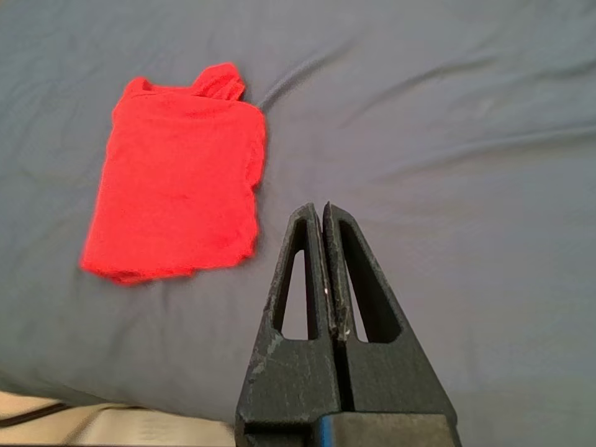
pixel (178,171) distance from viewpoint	50.1 cm
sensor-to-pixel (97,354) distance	44.8 cm
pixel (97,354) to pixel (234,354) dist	17.2 cm
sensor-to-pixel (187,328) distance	42.7 cm
